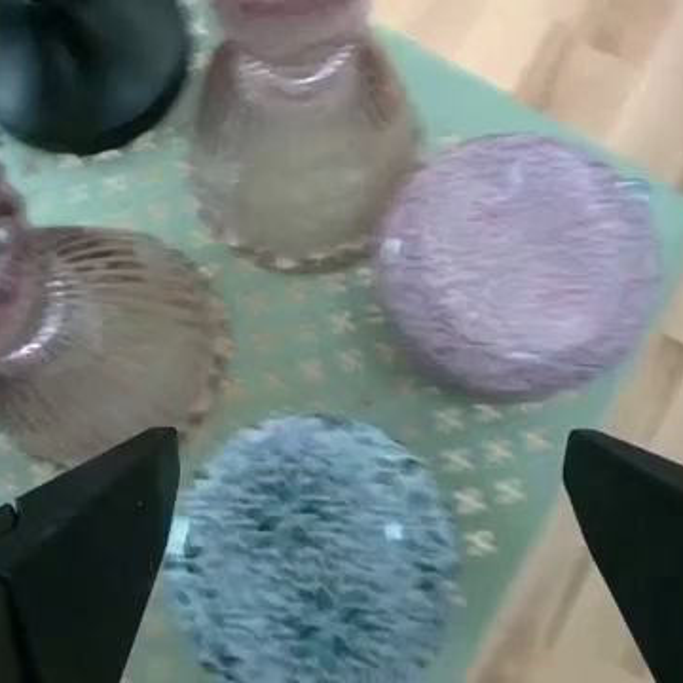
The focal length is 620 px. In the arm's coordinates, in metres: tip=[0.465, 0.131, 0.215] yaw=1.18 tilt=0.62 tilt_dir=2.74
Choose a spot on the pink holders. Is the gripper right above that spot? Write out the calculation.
Pink holders: at (520, 262)
Going straight down, the gripper lands at: (368, 464)
Gap right in the picture: about 0.033 m
Gap up in the picture: about 0.043 m
Picture right, in the arm's axes = (cos(yaw), sin(yaw)) = (cos(1.18), sin(1.18)) = (0.381, 0.925)
Picture up, in the arm's axes = (-sin(yaw), cos(yaw)) = (-0.925, 0.381)
Move = gap right * picture right + gap up * picture up = 0.033 * (0.381, 0.925) + 0.043 * (-0.925, 0.381) = (-0.027, 0.047) m
New position = tip + move = (0.465, 0.131) + (-0.027, 0.047) = (0.438, 0.178) m
Distance to move = sqrt((-0.027)^2 + 0.047^2) = 0.054 m
Lined up (within 0.02 m)? 0.054 >= 0.02, so no
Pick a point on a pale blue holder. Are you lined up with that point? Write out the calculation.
Pale blue holder: at (315, 547)
Going straight down, the gripper lands at: (368, 464)
Gap right in the picture: about -0.012 m
Gap up in the picture: about -0.017 m
Picture right, in the arm's axes = (cos(yaw), sin(yaw)) = (cos(1.18), sin(1.18)) = (0.381, 0.925)
Picture up, in the arm's axes = (-sin(yaw), cos(yaw)) = (-0.925, 0.381)
Move = gap right * picture right + gap up * picture up = -0.012 * (0.381, 0.925) + (-0.017) * (-0.925, 0.381) = (0.011, -0.018) m
New position = tip + move = (0.465, 0.131) + (0.011, -0.018) = (0.476, 0.113) m
Distance to move = sqrt(0.011^2 + (-0.018)^2) = 0.021 m
Lined up (within 0.02 m)? 0.021 >= 0.02, so no
